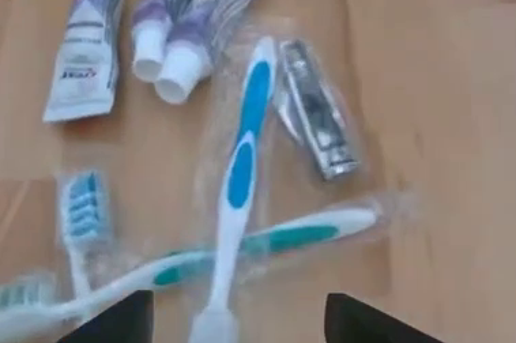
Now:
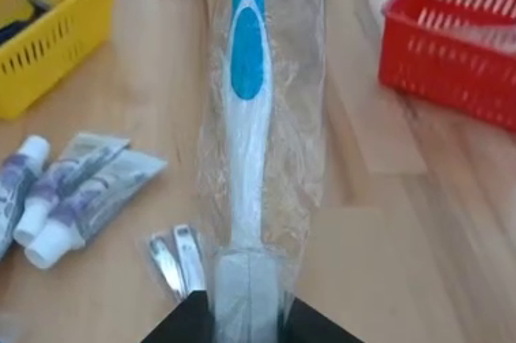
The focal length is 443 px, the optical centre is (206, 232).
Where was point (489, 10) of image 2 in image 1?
out of view
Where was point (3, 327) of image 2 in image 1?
[95, 162]
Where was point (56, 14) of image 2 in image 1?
out of view
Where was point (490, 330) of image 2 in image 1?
out of view
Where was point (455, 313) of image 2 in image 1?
out of view
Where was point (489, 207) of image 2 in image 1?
out of view
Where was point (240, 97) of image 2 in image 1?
out of view
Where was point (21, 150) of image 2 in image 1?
out of view
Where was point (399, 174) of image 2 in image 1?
out of view
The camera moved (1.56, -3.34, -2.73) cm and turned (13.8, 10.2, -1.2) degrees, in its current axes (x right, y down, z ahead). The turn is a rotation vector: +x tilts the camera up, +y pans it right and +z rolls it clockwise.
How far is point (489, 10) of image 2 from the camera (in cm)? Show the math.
Same point in image 1: out of view, so can't triangulate
Depth ≈ 35.0 cm
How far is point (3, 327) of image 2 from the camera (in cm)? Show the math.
Same point in image 1: (95, 162)
Lens distortion: small
Corrected for the turn = (95, 162) rotated by (-13.8, -10.2, 1.2) degrees = (8, 265)
Parallax in y = 265 - 327 = -62 px
Pixels from centre = 265 - 232 = 33 px
Depth = (focal length · move down - pixels from centre · move ahead) / parallax = (443 · (-3.34) - 33 · (-2.73)) / (-62) = (-1479.62 - (-90.09)) / (-62) = -1389.53 / (-62) = 22.4 cm
